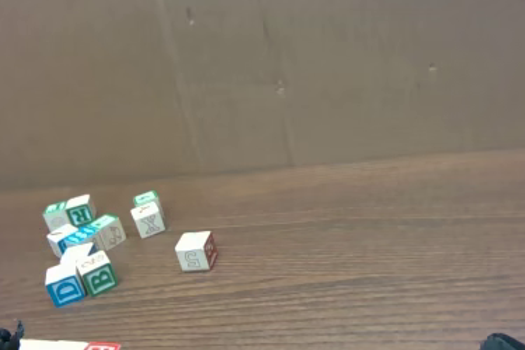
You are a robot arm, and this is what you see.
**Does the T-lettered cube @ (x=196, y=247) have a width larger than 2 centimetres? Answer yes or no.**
Yes

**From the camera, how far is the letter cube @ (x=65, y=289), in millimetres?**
456 millimetres

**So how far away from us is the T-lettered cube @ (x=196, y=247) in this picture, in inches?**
17.9 inches

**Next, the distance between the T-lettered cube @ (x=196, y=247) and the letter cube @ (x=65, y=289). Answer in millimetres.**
140 millimetres

